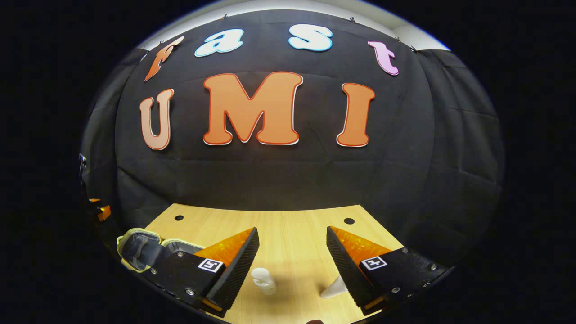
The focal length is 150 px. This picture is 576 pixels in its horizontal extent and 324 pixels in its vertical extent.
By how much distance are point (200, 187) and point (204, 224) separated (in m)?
0.19

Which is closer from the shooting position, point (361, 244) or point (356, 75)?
point (361, 244)

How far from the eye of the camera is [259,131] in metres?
0.47

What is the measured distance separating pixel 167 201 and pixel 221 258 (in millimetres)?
793

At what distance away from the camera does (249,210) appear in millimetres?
645

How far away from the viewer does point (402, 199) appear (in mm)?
565

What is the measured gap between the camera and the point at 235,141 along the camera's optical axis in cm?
47.9

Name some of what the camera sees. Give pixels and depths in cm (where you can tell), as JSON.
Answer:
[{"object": "open suitcase", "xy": [139, 247]}, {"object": "small white bottle", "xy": [263, 280]}, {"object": "table", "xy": [292, 224], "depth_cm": 56.4}]

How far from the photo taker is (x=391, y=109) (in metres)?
0.49

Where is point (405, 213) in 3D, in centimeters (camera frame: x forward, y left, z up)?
(54.1, -62.7, -28.6)

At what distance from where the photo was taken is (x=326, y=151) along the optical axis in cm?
53.4

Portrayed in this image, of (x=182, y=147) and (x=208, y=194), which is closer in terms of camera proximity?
(x=182, y=147)

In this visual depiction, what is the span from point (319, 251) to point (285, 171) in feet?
1.18

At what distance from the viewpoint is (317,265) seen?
0.35 m

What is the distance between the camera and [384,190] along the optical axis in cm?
64.8

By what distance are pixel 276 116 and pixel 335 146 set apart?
0.832ft

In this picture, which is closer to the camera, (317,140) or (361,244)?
(361,244)

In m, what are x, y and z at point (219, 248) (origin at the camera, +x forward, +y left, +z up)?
(0.096, 0.059, -0.081)
